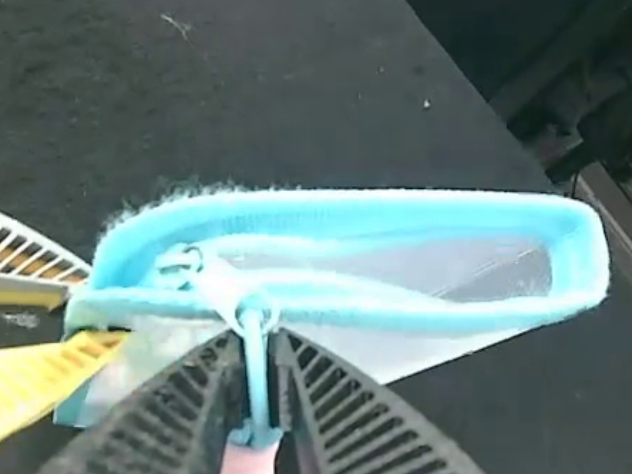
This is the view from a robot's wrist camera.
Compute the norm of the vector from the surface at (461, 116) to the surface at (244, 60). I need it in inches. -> Estimated: 6.3 in.
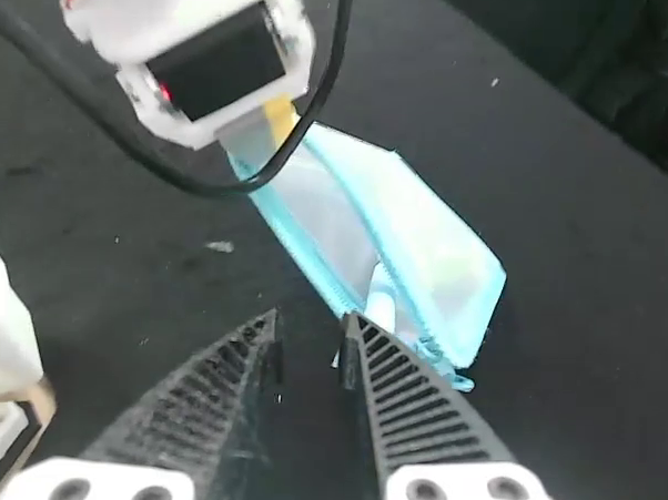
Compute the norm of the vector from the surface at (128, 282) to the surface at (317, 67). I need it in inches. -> Estimated: 9.5 in.
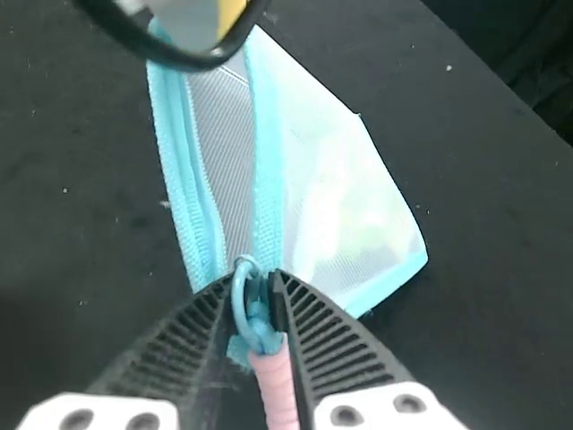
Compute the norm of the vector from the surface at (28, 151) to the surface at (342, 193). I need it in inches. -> Estimated: 7.7 in.
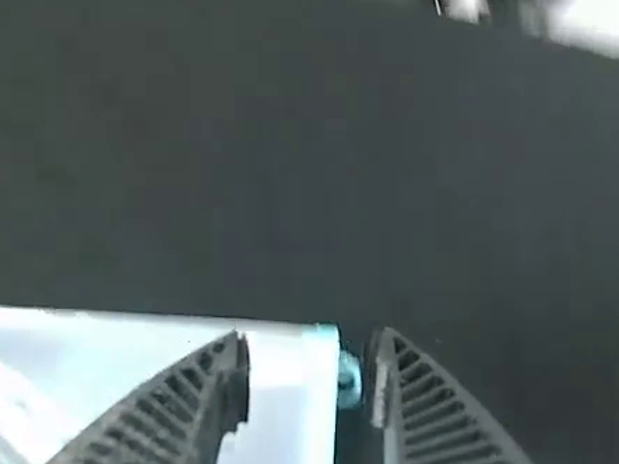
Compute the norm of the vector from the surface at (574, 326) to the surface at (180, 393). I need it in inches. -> Estimated: 10.9 in.
